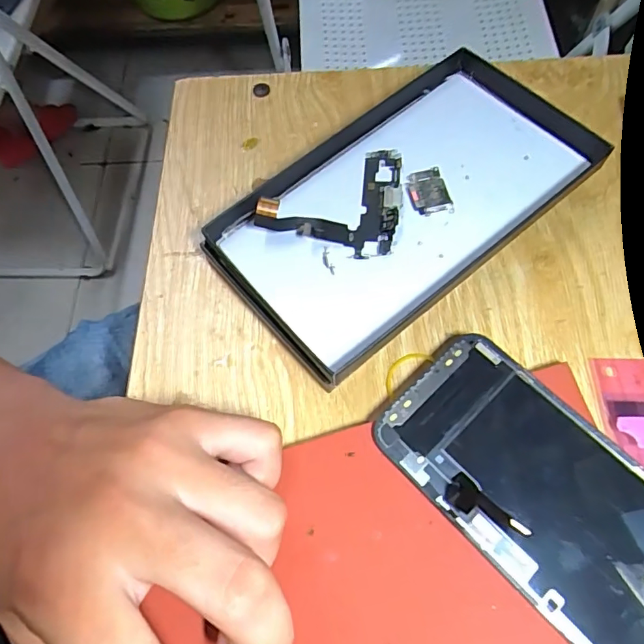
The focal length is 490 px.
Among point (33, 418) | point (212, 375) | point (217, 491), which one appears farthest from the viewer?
point (212, 375)

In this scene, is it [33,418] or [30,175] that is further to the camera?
[30,175]

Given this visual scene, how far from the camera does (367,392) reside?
22.2cm

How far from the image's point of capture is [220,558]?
0.461ft

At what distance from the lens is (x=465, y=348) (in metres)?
0.216

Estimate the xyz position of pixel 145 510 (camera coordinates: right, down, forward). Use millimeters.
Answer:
(-54, 57, 150)

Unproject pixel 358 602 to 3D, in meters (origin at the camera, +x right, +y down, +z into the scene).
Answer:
(0.013, 0.104, 0.183)

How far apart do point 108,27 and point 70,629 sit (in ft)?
4.725

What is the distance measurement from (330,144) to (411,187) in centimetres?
4.9

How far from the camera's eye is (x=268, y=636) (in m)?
0.142

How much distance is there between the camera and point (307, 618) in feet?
0.599

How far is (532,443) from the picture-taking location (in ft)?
0.652

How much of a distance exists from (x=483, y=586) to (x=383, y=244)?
0.146 meters

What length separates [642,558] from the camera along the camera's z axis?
18.0cm

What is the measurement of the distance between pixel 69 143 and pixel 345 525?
1.409 meters

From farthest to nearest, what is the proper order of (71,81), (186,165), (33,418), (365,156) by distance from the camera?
(71,81), (186,165), (365,156), (33,418)

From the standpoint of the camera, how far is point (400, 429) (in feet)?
0.666

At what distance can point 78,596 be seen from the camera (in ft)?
0.454

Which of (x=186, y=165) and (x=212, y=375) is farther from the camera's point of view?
(x=186, y=165)

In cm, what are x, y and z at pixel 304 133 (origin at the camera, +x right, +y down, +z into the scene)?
(-1.0, -11.0, 28.8)

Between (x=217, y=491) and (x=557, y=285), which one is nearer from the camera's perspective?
(x=217, y=491)

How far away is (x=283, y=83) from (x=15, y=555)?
27.7 centimetres

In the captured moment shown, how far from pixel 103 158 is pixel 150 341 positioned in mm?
1227
